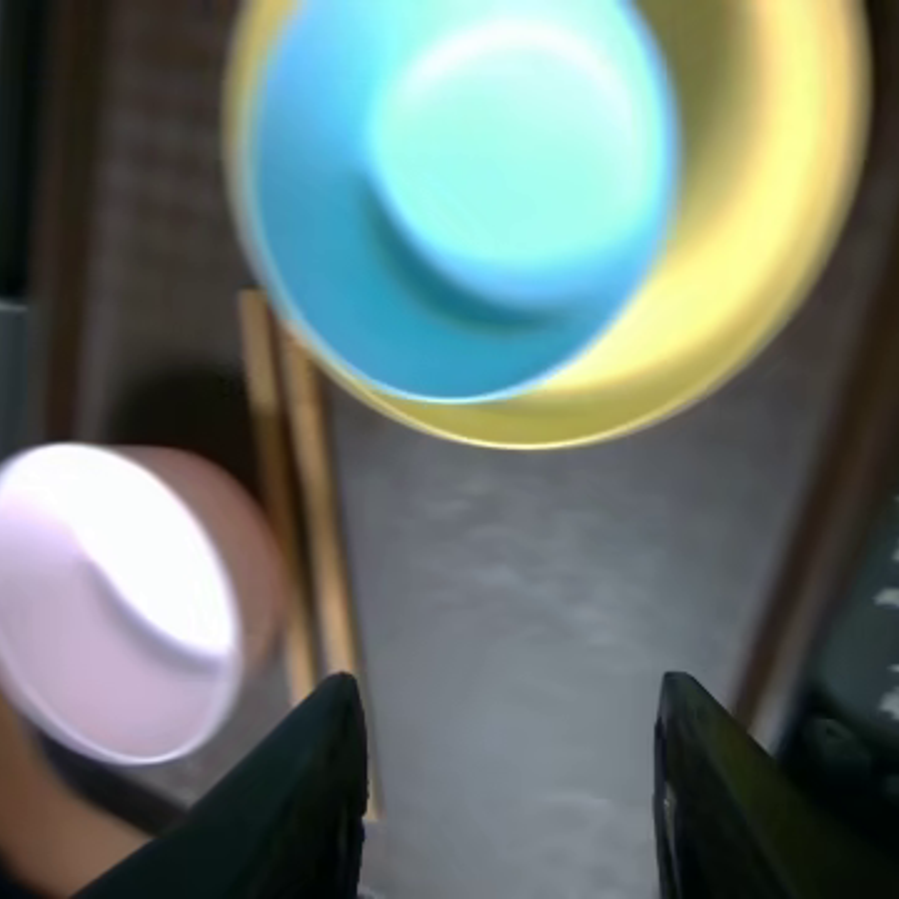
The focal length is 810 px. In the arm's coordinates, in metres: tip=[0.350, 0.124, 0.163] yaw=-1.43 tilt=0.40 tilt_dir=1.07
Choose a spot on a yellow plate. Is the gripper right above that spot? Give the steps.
Yellow plate: pixel (765, 53)
Spot straight below the gripper: (678, 459)
Gap right in the picture ≈ 0.019 m
Gap up in the picture ≈ 0.114 m
Picture right, in the arm's axes = (cos(yaw), sin(yaw)) = (cos(-1.43), sin(-1.43)) = (0.140, -0.990)
Picture up, in the arm's axes = (-sin(yaw), cos(yaw)) = (0.990, 0.140)
Move = gap right · picture right + gap up · picture up = 0.019 · (0.140, -0.990) + 0.114 · (0.990, 0.140) = (0.116, -0.003) m
New position = tip + move = (0.350, 0.124) + (0.116, -0.003) = (0.466, 0.121) m
Length of the move = √(0.116² + (-0.003)²) = 0.116 m
Lined up (within 0.02 m)? 0.116 ≥ 0.02, so no
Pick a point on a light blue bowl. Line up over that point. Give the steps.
Light blue bowl: pixel (460, 158)
Spot straight below the gripper: (678, 459)
Gap right in the picture ≈ -0.072 m
Gap up in the picture ≈ 0.092 m
Picture right, in the arm's axes = (cos(yaw), sin(yaw)) = (cos(-1.43), sin(-1.43)) = (0.140, -0.990)
Picture up, in the arm's axes = (-sin(yaw), cos(yaw)) = (0.990, 0.140)
Move = gap right · picture right + gap up · picture up = -0.072 · (0.140, -0.990) + 0.092 · (0.990, 0.140) = (0.081, 0.084) m
New position = tip + move = (0.350, 0.124) + (0.081, 0.084) = (0.431, 0.208) m
Length of the move = √(0.081² + 0.084²) = 0.117 m
Already lined up (within 0.02 m)? 0.117 ≥ 0.02, so no
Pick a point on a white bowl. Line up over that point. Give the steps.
White bowl: pixel (121, 553)
Spot straight below the gripper: (678, 459)
Gap right in the picture ≈ -0.225 m
Gap up in the picture ≈ -0.057 m
Picture right, in the arm's axes = (cos(yaw), sin(yaw)) = (cos(-1.43), sin(-1.43)) = (0.140, -0.990)
Picture up, in the arm's axes = (-sin(yaw), cos(yaw)) = (0.990, 0.140)
Move = gap right · picture right + gap up · picture up = -0.225 · (0.140, -0.990) + (-0.057) · (0.990, 0.140) = (-0.088, 0.215) m
New position = tip + move = (0.350, 0.124) + (-0.088, 0.215) = (0.262, 0.339) m
Length of the move = √((-0.088)² + 0.215²) = 0.232 m
Already lined up (within 0.02 m)? 0.232 ≥ 0.02, so no
